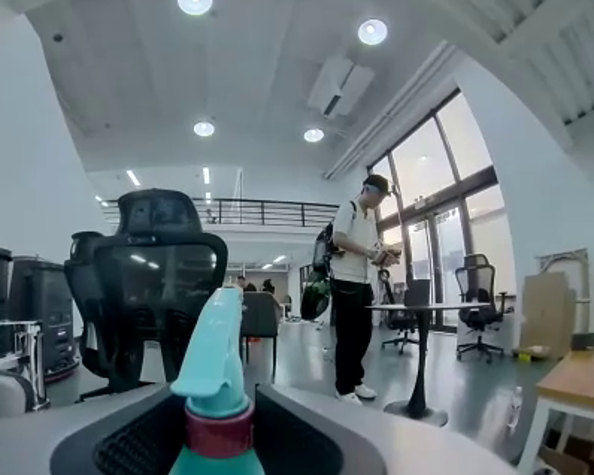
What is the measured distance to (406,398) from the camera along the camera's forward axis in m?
1.489

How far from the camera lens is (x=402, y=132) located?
16.101 ft

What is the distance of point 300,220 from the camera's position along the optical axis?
6.443 meters

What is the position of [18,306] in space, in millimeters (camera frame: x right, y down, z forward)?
(-1836, 392, 725)

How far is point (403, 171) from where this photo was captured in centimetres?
525.9

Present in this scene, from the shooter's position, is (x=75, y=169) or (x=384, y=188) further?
(x=75, y=169)

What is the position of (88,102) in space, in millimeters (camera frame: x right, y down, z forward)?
(-4461, -3498, 3553)

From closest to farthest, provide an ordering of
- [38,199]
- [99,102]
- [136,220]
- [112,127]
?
1. [136,220]
2. [38,199]
3. [99,102]
4. [112,127]

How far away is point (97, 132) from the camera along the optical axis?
14.251ft

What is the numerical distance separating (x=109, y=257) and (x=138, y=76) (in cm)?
526.6

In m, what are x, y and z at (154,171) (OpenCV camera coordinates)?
(-3.873, -2.054, 5.535)

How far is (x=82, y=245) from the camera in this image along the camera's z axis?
82.4cm

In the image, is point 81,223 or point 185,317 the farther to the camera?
point 81,223

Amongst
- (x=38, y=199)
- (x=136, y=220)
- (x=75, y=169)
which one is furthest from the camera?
(x=75, y=169)

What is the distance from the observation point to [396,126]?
15.847 ft

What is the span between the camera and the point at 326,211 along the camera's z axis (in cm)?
678.2

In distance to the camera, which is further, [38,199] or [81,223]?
[81,223]

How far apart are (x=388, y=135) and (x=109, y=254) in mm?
5728

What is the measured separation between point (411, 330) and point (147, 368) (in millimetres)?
3716

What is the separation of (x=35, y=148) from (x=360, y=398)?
390.3 centimetres

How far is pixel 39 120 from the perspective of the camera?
1.371 metres

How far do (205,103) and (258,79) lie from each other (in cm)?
136.2

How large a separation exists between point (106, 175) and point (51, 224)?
4.551 meters
